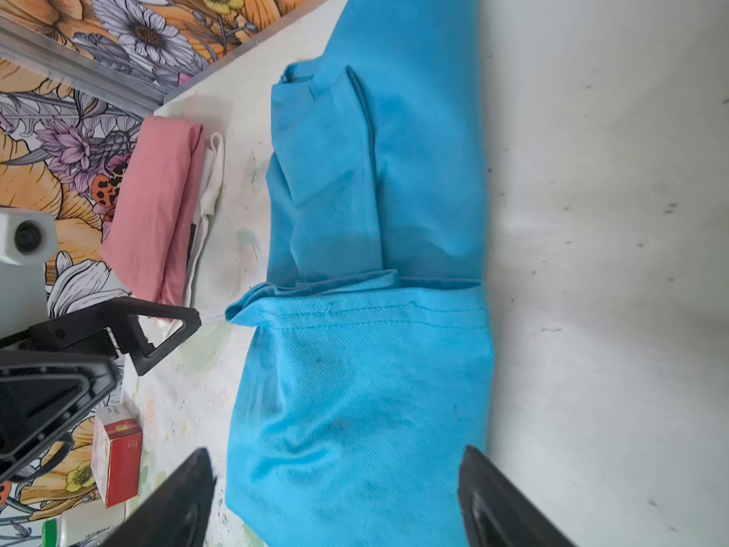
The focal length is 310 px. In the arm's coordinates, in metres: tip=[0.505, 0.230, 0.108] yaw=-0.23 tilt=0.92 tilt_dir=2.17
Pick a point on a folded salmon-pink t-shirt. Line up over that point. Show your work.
Folded salmon-pink t-shirt: at (151, 214)
Going straight down, the gripper lands at: (449, 408)
Error right in the image: about -0.359 m
Error up in the image: about 0.162 m
Image right, in the arm's axes = (cos(yaw), sin(yaw)) = (cos(-0.23), sin(-0.23)) = (0.974, -0.228)
Image up, in the arm's axes = (-sin(yaw), cos(yaw)) = (0.228, 0.974)
Move = error right * image right + error up * image up = -0.359 * (0.974, -0.228) + 0.162 * (0.228, 0.974) = (-0.313, 0.240) m
Goal = tip + move = (0.505, 0.230) + (-0.313, 0.240) = (0.192, 0.470) m
Distance to move = sqrt((-0.313)^2 + 0.240^2) = 0.394 m
Lined up already (within 0.02 m)? 0.394 >= 0.02, so no
